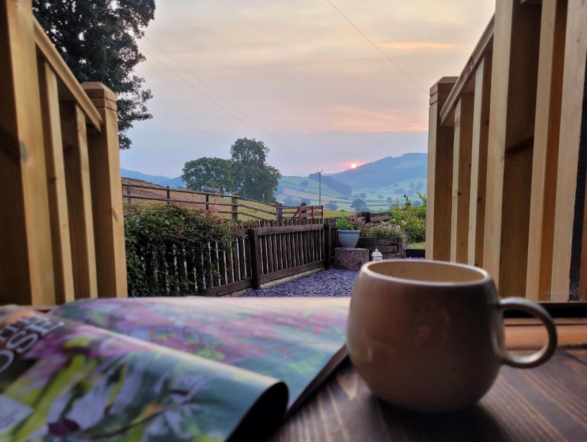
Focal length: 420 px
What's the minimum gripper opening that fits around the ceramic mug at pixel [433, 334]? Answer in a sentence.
The real-world width of the ceramic mug at pixel [433, 334] is close to 0.126 m.
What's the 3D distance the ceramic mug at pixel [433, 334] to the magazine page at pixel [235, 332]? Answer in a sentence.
The estimated distance from the magazine page at pixel [235, 332] to the ceramic mug at pixel [433, 334] is 0.134 m.
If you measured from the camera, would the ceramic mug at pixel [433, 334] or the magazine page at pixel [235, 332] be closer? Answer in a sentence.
From the camera's viewpoint, the closer of the ceramic mug at pixel [433, 334] and the magazine page at pixel [235, 332] is the ceramic mug.
